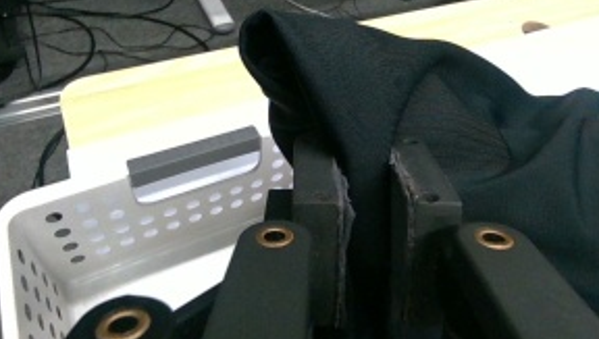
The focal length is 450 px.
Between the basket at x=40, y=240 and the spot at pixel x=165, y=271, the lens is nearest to the basket at x=40, y=240.
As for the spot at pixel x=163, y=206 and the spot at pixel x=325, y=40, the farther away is the spot at pixel x=163, y=206.
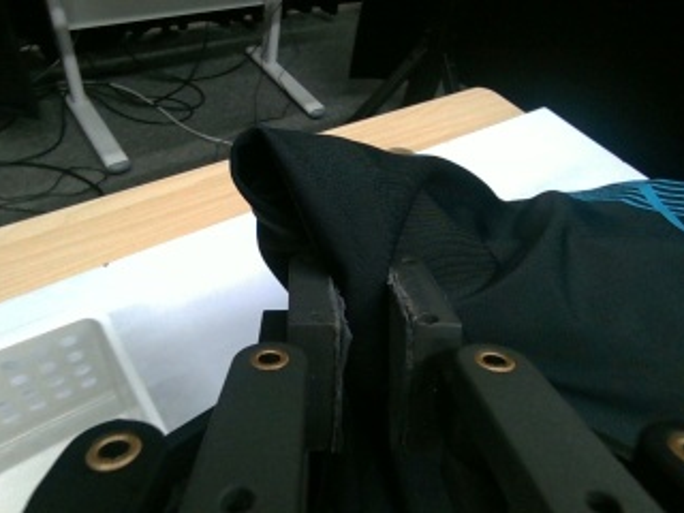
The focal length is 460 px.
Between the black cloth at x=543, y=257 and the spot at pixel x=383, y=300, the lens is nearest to the spot at pixel x=383, y=300.
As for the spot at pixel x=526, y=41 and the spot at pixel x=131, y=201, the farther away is the spot at pixel x=526, y=41.
